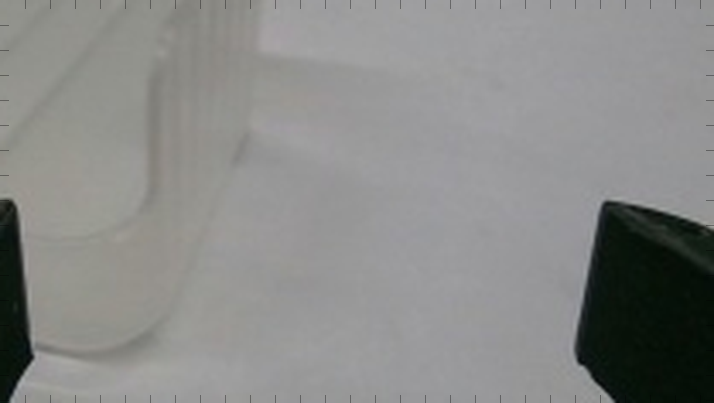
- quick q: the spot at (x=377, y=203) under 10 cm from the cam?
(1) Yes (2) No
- 2
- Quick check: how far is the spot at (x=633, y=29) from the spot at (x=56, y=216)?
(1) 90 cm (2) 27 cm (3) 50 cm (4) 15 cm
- 2
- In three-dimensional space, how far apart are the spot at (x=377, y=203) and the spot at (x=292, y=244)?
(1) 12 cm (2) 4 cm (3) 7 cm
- 2
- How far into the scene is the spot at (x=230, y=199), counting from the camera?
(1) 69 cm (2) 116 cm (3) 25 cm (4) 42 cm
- 3
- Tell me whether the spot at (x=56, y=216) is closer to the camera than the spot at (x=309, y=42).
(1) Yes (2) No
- 1
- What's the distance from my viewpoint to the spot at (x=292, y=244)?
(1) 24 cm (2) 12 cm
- 1
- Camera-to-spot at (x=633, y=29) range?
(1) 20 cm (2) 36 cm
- 2
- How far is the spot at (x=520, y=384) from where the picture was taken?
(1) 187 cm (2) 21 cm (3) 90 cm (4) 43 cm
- 2
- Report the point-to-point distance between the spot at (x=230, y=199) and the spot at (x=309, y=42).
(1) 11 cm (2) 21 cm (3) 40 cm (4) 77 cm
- 1
